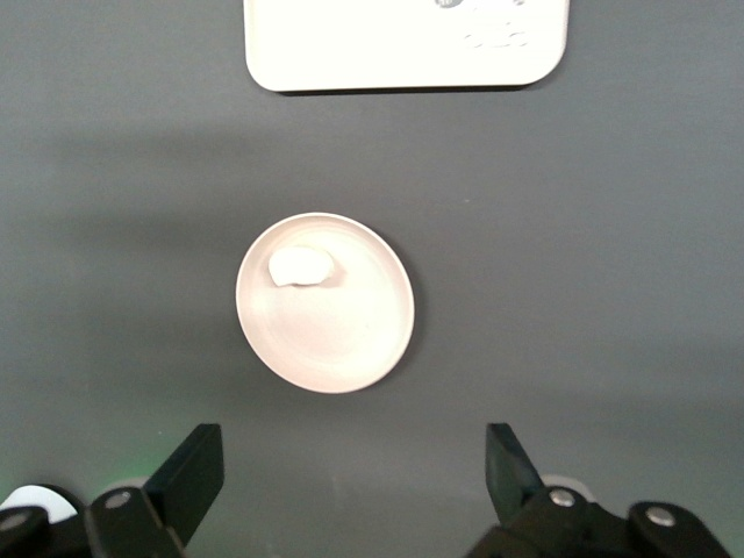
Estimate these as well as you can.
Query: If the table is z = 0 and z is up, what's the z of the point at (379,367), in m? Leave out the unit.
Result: 0.02
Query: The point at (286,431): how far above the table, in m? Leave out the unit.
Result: 0.00
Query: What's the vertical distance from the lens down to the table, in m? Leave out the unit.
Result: 0.47
